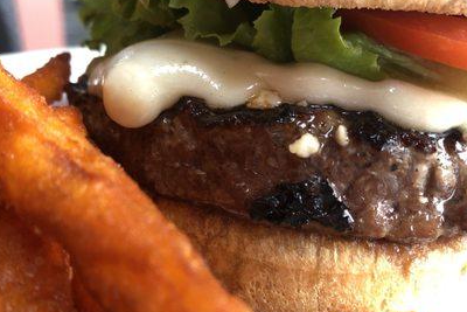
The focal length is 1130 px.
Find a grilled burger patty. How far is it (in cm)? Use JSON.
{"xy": [323, 175], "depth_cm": 24.7}
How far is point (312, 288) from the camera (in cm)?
26.1
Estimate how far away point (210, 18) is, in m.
0.26
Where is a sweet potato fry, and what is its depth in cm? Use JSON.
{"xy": [50, 77], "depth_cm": 27.4}
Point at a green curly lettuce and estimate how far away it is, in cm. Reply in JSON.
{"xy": [224, 26], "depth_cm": 26.4}
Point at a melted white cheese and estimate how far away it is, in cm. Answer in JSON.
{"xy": [250, 76], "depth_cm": 25.7}
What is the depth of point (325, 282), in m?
0.26
